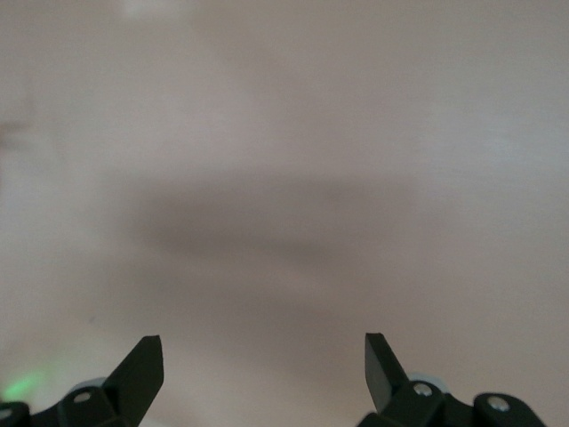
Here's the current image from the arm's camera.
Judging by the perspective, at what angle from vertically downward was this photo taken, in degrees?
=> 23°
